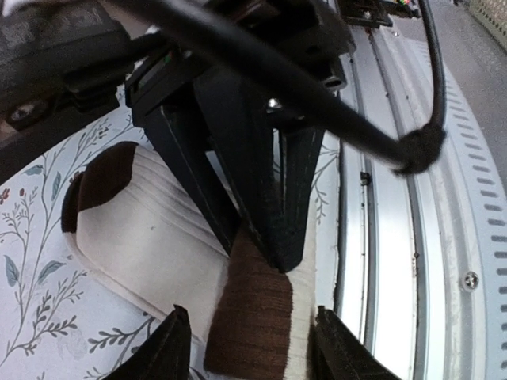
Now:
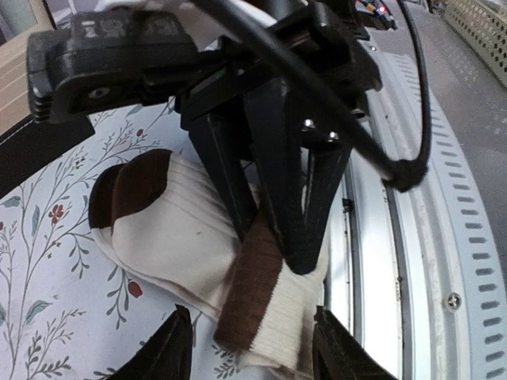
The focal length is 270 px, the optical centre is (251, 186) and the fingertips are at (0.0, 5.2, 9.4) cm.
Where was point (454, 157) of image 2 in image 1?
[474, 139]
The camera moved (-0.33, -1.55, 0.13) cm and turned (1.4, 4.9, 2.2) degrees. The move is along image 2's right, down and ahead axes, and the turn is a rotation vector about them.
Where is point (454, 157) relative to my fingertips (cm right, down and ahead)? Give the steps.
Same point in image 1: (474, 139)
Lens distortion: too large to triangulate
Depth by eye ≈ 17.6 cm
Right of the camera ≈ 16.5 cm
Down from the camera ≈ -2.4 cm
Offset = (right, down, depth) − fingertips = (16.5, -2.4, 17.6) − (0.0, 5.2, 9.4) = (16.5, -7.6, 8.2) cm
If I closed now, would that point be between the fingertips? no
